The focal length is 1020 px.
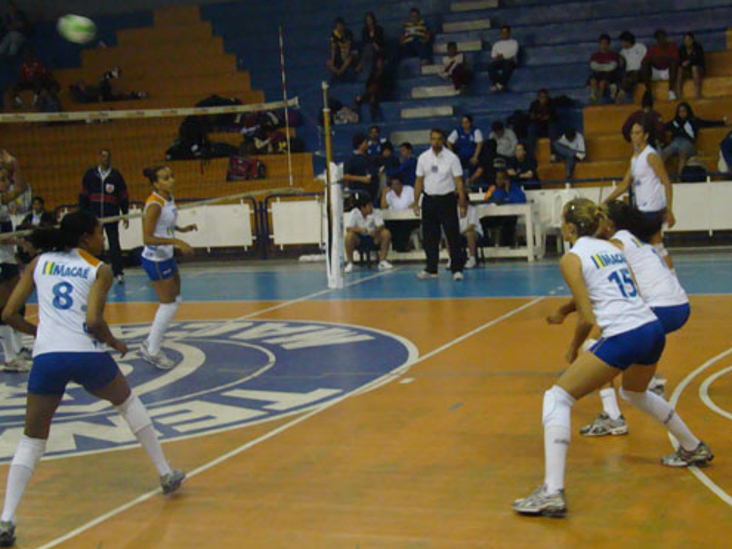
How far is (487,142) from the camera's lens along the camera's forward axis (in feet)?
61.9

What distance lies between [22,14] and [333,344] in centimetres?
2079

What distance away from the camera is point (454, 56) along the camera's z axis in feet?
71.8

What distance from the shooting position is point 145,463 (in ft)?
22.0

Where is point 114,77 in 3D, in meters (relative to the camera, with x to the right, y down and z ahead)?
(-6.14, -4.81, 25.32)

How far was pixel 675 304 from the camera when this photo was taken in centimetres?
641

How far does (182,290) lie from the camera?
16.2 m

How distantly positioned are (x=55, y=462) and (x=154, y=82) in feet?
64.7

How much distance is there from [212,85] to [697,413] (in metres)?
19.6

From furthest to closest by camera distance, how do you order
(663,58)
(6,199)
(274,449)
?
(663,58) → (6,199) → (274,449)

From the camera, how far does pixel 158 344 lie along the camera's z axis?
994 centimetres

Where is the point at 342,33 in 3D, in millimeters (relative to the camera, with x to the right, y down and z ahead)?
(-529, -5425, 23101)

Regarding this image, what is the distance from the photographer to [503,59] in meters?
21.5

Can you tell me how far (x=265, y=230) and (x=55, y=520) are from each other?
48.1 feet

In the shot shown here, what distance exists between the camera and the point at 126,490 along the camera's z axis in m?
6.17

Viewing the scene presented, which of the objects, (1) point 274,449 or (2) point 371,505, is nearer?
(2) point 371,505

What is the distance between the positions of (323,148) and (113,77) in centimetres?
628

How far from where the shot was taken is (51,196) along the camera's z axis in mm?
23352

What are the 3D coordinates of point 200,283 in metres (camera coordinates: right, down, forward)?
(-2.74, 0.15, 17.10)

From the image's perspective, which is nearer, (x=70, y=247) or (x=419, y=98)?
(x=70, y=247)

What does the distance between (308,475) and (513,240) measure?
12135 mm

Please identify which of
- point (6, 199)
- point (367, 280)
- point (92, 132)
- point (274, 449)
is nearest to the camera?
point (274, 449)

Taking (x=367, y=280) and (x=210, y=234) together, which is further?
(x=210, y=234)
